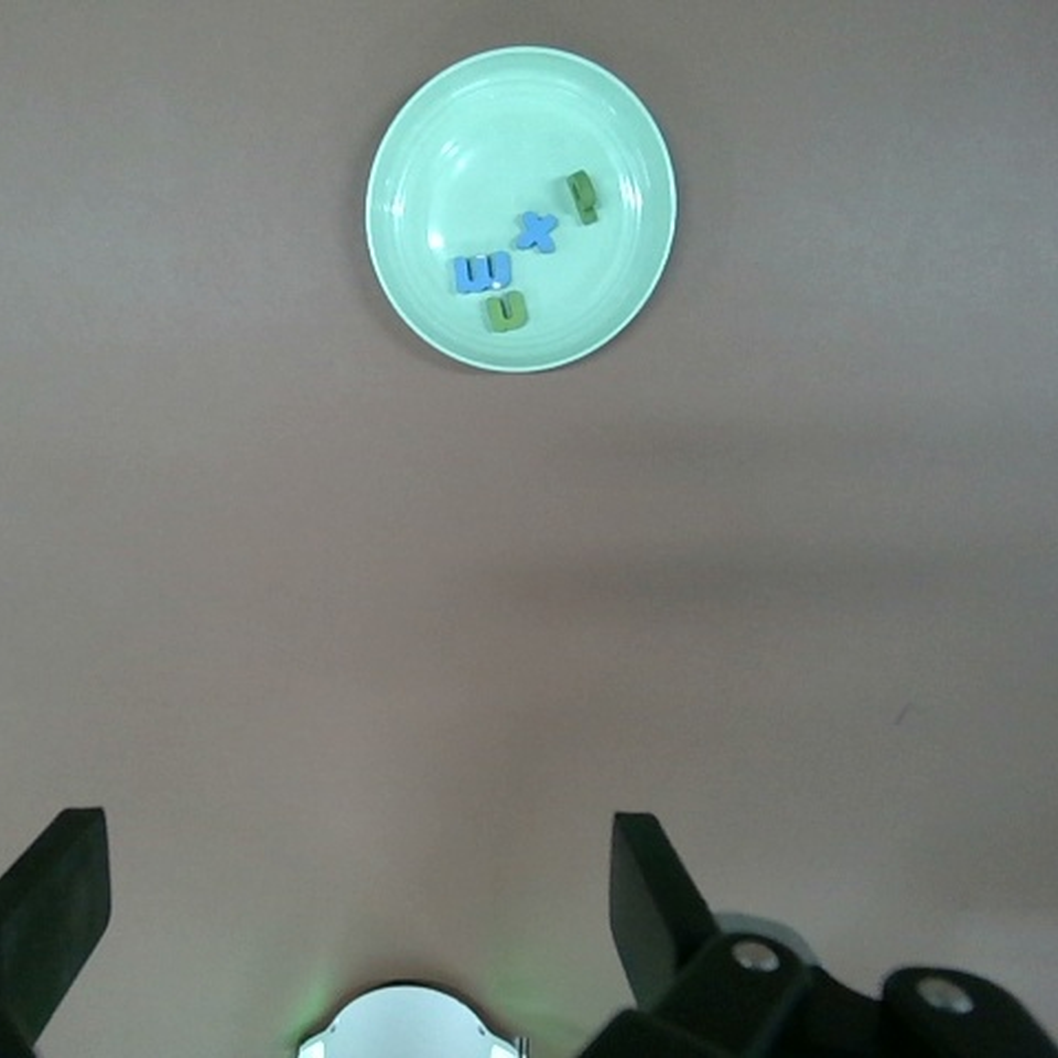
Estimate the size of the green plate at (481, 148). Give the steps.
Actual size ≈ 20.1 cm
Edge pixels: (521, 47), (521, 371)
Size in pixels = 371 − 47 = 324 px
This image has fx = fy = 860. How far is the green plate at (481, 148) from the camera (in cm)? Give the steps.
Distance from the camera = focal length × actual size ÷ size in pixels = 860 × 20.1 ÷ 324 = 53.4 cm
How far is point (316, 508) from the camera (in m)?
0.627
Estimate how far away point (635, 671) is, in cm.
64.9
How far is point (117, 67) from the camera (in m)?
0.561
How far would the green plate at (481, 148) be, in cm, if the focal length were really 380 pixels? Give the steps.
Distance from the camera = focal length × actual size ÷ size in pixels = 380 × 20.1 ÷ 324 = 23.6 cm
